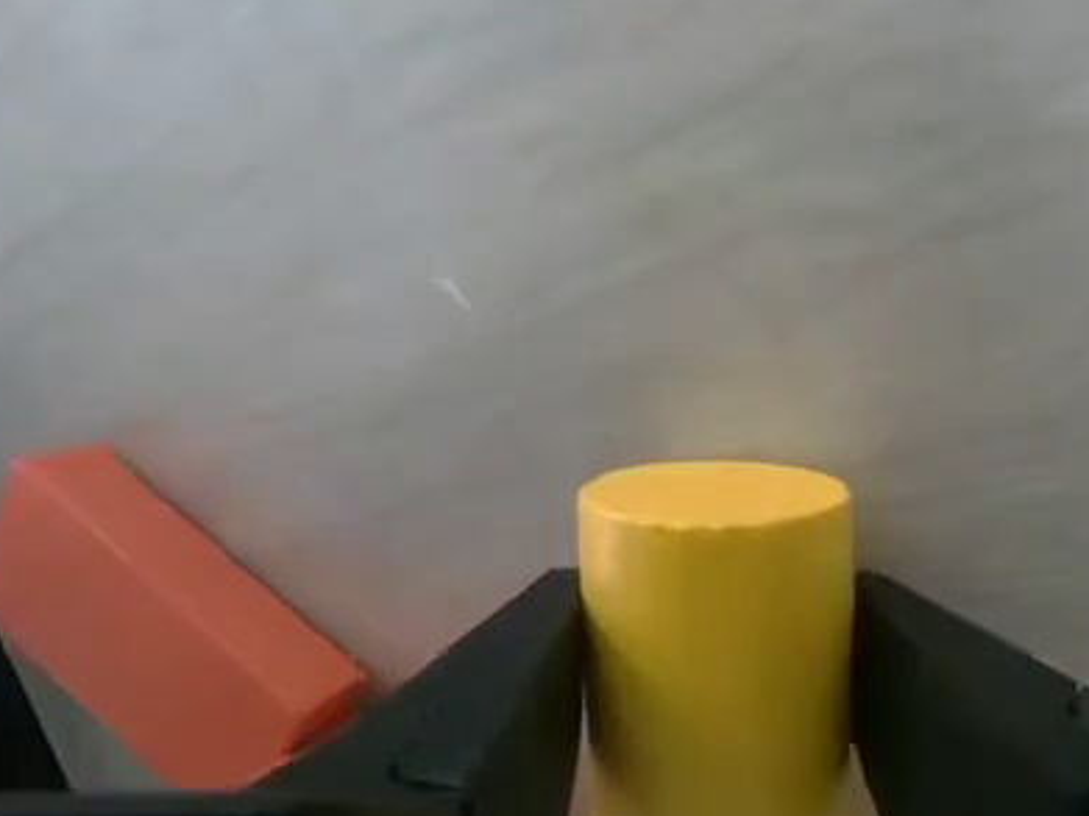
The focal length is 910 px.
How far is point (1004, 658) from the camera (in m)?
0.080
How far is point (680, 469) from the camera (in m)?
0.109
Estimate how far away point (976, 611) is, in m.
0.113
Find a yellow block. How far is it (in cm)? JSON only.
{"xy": [717, 563], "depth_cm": 8.6}
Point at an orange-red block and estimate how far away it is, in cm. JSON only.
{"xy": [110, 591], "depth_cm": 13.3}
